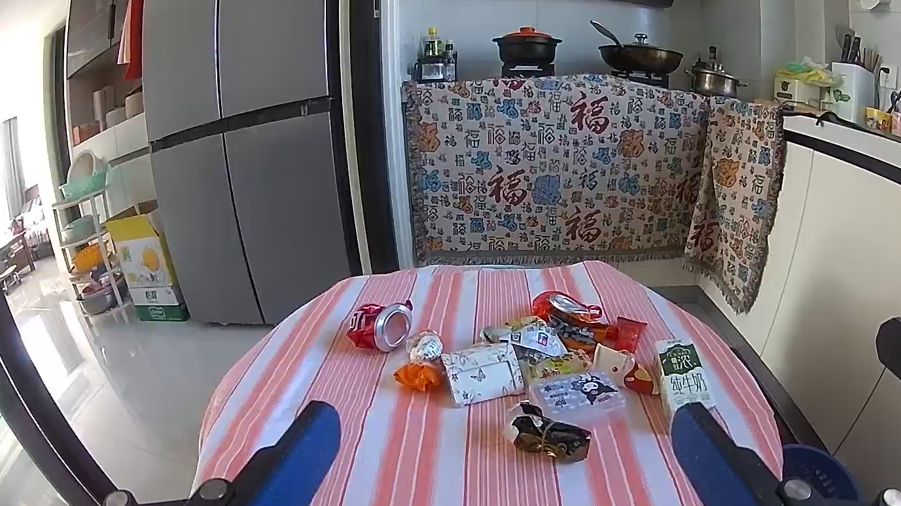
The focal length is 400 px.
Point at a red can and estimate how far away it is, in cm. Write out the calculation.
Position in the image: (375, 326)
Edges: (378, 304), (382, 350)
Span in the image = √((382 − 378)² + (350 − 304)²) = 46 px
True span ≈ 5.7 cm
Depth = focal length × true span / span in the image = 400 × 5.7 / 46 = 49.6 cm
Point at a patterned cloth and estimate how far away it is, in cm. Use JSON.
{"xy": [546, 169], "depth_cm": 116.5}
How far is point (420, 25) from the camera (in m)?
1.323
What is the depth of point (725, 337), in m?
1.252
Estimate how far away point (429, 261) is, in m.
1.296
